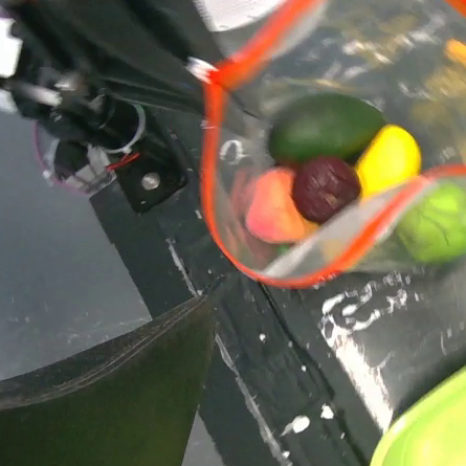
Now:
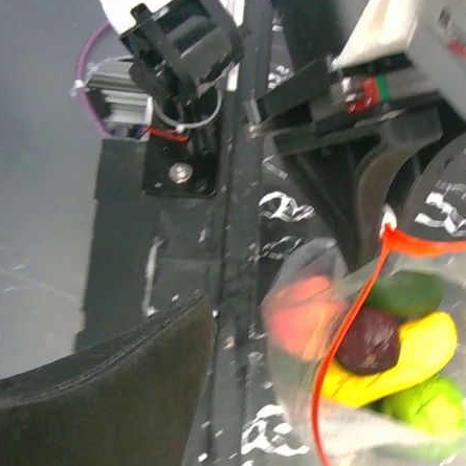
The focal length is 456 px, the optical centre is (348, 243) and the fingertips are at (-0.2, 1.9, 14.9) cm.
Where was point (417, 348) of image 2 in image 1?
[380, 166]
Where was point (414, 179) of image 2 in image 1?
[158, 16]
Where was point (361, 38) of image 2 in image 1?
out of view
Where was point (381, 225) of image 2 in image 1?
[195, 73]
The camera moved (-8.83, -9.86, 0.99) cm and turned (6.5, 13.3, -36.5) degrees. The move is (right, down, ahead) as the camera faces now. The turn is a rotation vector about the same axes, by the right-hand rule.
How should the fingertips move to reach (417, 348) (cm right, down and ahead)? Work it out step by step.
Match in image 1: (380, 166)
Lens distortion: small
Corrected for the turn = (380, 166) rotated by (-6.5, -13.3, 36.5) degrees = (304, 216)
Disparity in y = 216 − 348 = -132 px
Pixels from centre = 216 − 243 = -27 px
Depth = (focal length × move down − pixels from centre × move ahead) / disparity = (456 × (-9.86) − (-27) × 0.99) / (-132) = (-4496.16 − (-26.73)) / (-132) = -4469.43 / (-132) = 33.9 cm
Right of the camera = (x − centre x) × depth / focal length = (417 − 348) × 33.9 / 456 = 5.1 cm
Down from the camera = (y − centre y) × depth / focal length = (348 − 243) × 33.9 / 456 = 7.8 cm
From the fingertips = (right, down, depth) − fingertips = (5.1, 7.8, 33.9) − (-0.2, 1.9, 14.9) = (5.3, 5.9, 19.0) cm
Is that point where the fingertips would close? no
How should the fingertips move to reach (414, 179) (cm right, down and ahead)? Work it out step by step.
Match in image 1: (158, 16)
Lens distortion: small
Corrected for the turn = (158, 16) rotated by (-6.5, -13.3, 36.5) degrees = (214, -43)
Disparity in y = -43 − 179 = -222 px
Pixels from centre = -43 − 243 = -286 px
Depth = (focal length × move down − pixels from centre × move ahead) / disparity = (456 × (-9.86) − (-286) × 0.99) / (-222) = (-4496.16 − (-283.14)) / (-222) = -4213.02 / (-222) = 19.0 cm
Right of the camera = (x − centre x) × depth / focal length = (414 − 348) × 19.0 / 456 = 2.8 cm
Down from the camera = (y − centre y) × depth / focal length = (179 − 243) × 19.0 / 456 = -2.7 cm
From the fingertips = (right, down, depth) − fingertips = (2.8, -2.7, 19.0) − (-0.2, 1.9, 14.9) = (3.0, -4.6, 4.1) cm
Is that point where the fingertips would close? no
